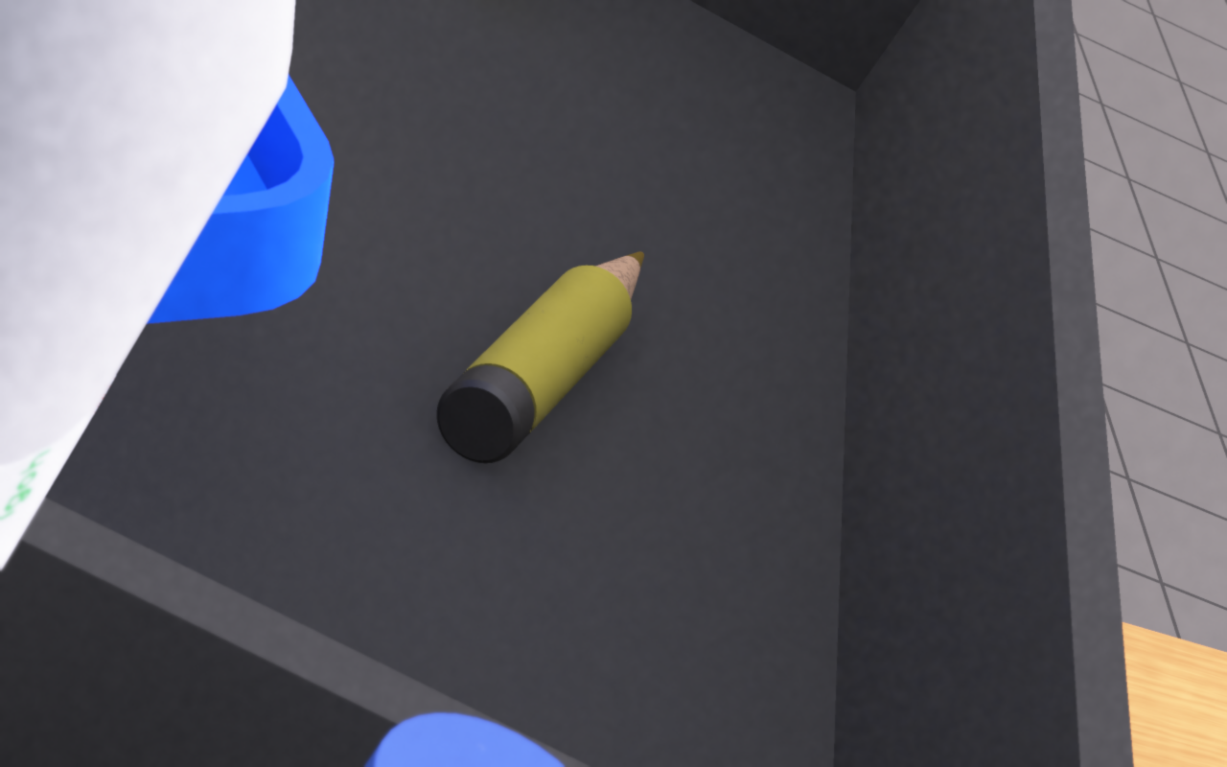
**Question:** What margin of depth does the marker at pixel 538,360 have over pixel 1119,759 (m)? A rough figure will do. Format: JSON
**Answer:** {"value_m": 0.11}

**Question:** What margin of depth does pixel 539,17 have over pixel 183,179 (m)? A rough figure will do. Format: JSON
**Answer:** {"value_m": 0.47}

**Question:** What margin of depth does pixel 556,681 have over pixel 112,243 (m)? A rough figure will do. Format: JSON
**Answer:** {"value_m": 0.29}

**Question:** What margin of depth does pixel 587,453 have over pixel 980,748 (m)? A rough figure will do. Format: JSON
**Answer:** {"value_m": 0.09}

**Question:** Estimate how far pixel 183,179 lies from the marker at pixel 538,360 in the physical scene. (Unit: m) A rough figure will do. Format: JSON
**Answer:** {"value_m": 0.34}

